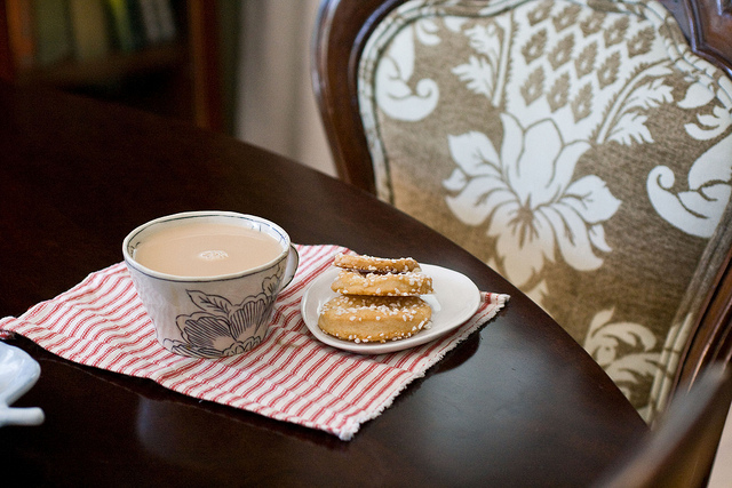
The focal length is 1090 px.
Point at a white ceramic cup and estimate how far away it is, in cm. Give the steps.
Position in the image: (216, 296)
Edge pixels: (138, 294), (292, 278)
Apparent size = √((292 − 138)² + (294 − 278)²) = 155 px
Actual size ≈ 9.6 cm
Distance from the camera = focal length × actual size ÷ apparent size = 1090 × 9.6 ÷ 155 = 67.5 cm
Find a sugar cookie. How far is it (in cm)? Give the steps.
Position in the image: (374, 318)
Edge pixels: (318, 319), (431, 314)
Apparent size = √((431 − 318)² + (319 − 314)²) = 113 px
Actual size ≈ 7.3 cm
Distance from the camera = focal length × actual size ÷ apparent size = 1090 × 7.3 ÷ 113 = 70.4 cm
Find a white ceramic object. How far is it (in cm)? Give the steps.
Position in the image: (443, 305)
Edge pixels: (305, 319), (479, 301)
Apparent size = √((479 − 305)² + (319 − 301)²) = 175 px
Actual size ≈ 12.0 cm
Distance from the camera = focal length × actual size ÷ apparent size = 1090 × 12.0 ÷ 175 = 74.7 cm
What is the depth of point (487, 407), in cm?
65.9
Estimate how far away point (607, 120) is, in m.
1.00
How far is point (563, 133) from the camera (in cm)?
104.4
